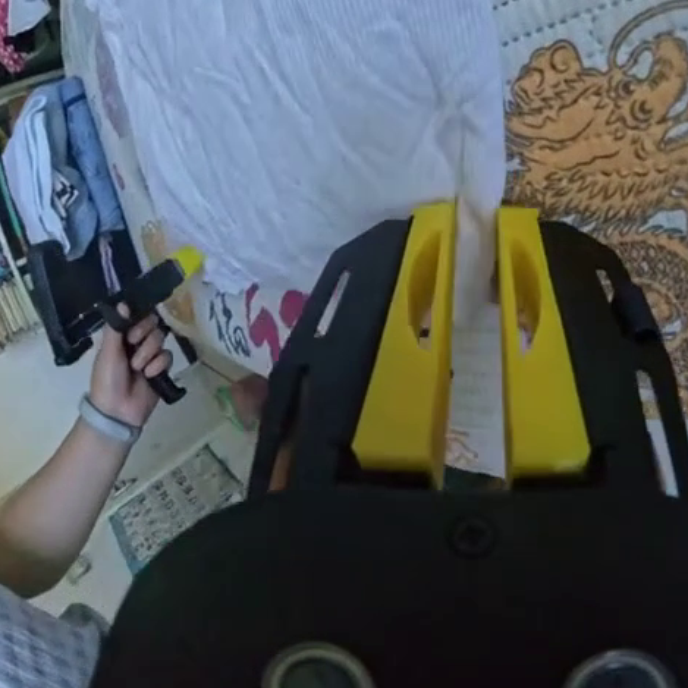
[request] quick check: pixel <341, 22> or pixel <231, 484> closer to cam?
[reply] Pixel <341, 22>, it seems.
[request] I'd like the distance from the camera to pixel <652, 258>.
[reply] The camera is 103 millimeters from pixel <652, 258>.
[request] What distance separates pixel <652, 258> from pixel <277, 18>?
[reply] I'd say 194 millimeters.
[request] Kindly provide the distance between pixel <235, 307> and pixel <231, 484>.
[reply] Approximately 1654 millimeters.
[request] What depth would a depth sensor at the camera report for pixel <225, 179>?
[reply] Approximately 273 millimeters.
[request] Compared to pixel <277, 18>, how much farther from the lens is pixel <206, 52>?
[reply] Pixel <206, 52> sits 58 millimeters further back.
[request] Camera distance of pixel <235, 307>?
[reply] Close to 406 millimeters.
